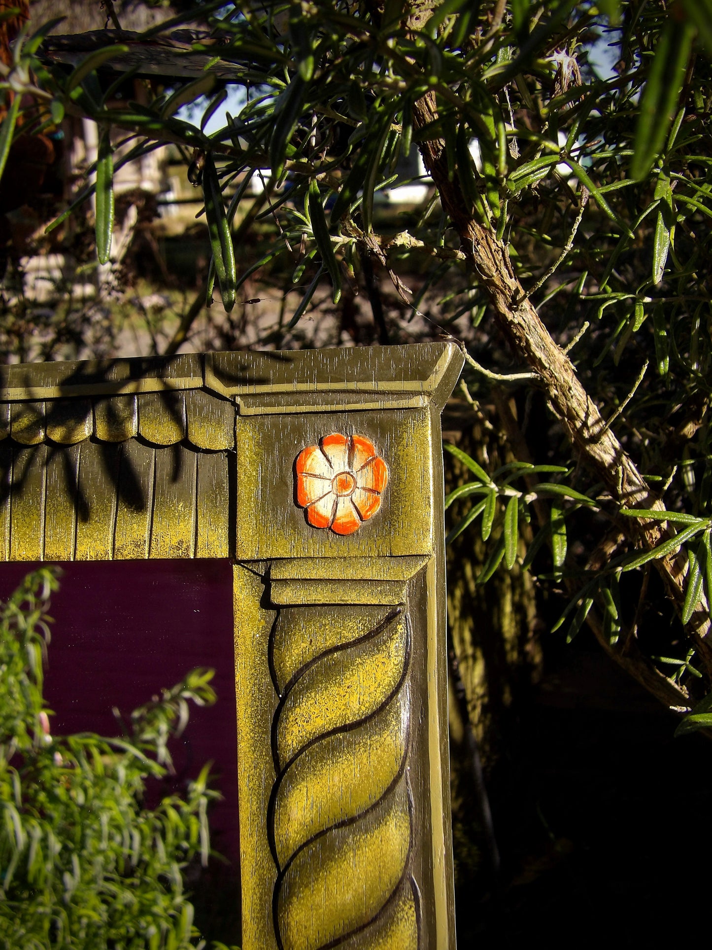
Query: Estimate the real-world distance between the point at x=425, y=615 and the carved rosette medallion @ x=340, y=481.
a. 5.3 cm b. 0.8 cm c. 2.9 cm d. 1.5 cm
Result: a.
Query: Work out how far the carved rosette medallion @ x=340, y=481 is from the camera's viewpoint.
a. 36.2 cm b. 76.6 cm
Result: a.
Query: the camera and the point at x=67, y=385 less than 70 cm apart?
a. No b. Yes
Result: b.
